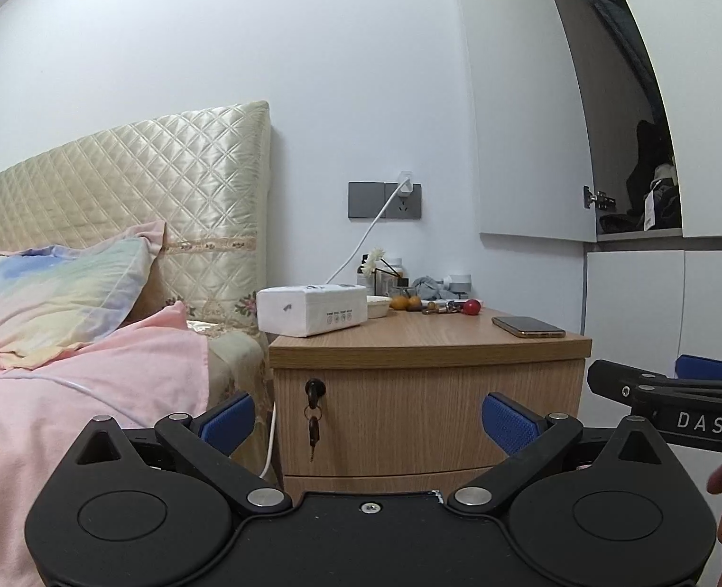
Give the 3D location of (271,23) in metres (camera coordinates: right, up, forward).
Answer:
(-0.254, 0.746, 0.742)

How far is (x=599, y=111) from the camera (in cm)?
75.2

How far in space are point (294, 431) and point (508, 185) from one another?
0.727 meters

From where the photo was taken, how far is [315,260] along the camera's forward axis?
803 mm

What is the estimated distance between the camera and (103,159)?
0.637 m

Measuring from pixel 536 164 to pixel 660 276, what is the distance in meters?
0.414

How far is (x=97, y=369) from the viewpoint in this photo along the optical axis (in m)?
0.278

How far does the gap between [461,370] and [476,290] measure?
1.562ft

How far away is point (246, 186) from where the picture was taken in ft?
2.228

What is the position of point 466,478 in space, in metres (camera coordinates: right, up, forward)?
(0.133, -0.235, 0.392)

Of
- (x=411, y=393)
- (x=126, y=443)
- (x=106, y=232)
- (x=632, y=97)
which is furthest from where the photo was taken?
(x=632, y=97)

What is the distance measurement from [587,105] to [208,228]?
1.037m

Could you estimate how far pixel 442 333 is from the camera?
448 millimetres

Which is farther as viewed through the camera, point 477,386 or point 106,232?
point 106,232

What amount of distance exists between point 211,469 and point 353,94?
882mm

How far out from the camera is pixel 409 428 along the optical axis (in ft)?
1.259

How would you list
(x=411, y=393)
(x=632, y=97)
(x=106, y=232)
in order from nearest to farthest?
1. (x=411, y=393)
2. (x=106, y=232)
3. (x=632, y=97)

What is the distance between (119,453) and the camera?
0.065 meters

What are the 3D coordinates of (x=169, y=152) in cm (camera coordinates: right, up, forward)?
(-42.0, 31.2, 64.9)

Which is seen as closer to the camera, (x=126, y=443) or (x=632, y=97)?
(x=126, y=443)

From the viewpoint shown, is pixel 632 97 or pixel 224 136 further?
pixel 632 97

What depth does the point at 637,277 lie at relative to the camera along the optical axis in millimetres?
603

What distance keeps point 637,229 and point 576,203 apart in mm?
182
